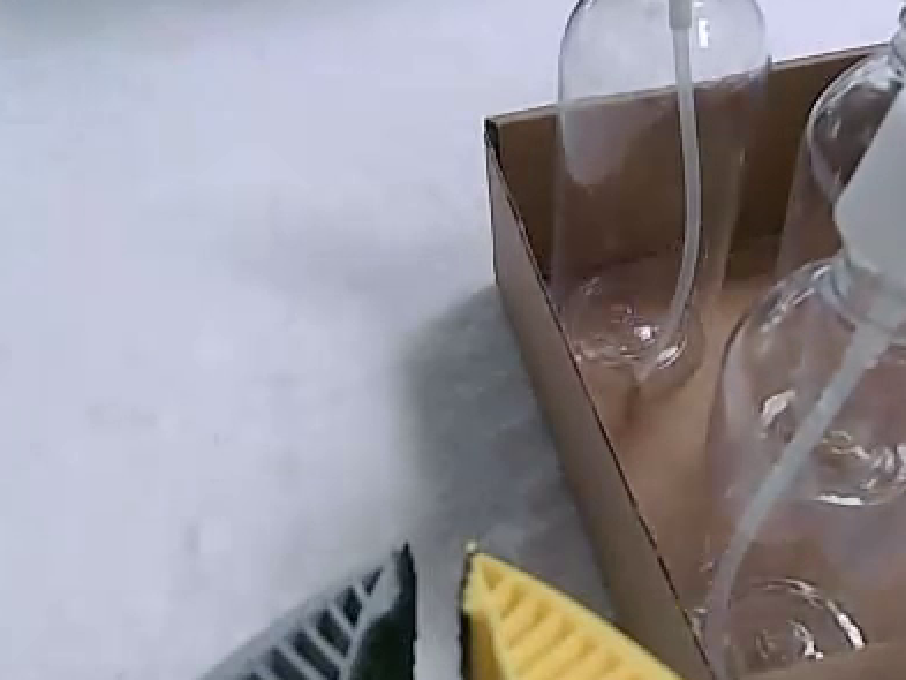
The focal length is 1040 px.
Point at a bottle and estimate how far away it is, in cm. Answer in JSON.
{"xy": [662, 63], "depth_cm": 20.8}
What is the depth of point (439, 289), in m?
0.305
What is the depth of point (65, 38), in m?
0.403
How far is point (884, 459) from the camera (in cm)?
15.9
